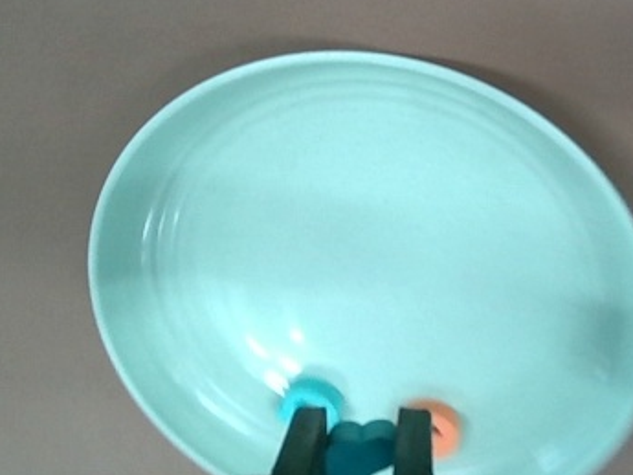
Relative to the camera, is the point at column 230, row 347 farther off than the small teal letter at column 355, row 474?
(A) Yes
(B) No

(A) Yes

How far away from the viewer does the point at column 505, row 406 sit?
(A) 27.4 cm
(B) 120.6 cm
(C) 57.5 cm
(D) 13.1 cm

(A) 27.4 cm

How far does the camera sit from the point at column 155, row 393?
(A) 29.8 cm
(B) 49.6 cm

(A) 29.8 cm

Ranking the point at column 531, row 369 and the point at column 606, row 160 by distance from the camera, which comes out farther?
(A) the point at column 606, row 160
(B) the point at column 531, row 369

(B) the point at column 531, row 369

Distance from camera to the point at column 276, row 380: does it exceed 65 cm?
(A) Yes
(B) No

(B) No

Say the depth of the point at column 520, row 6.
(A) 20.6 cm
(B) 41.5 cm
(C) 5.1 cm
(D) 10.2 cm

(A) 20.6 cm

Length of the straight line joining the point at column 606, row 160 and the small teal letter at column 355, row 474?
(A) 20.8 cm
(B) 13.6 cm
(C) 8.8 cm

(B) 13.6 cm

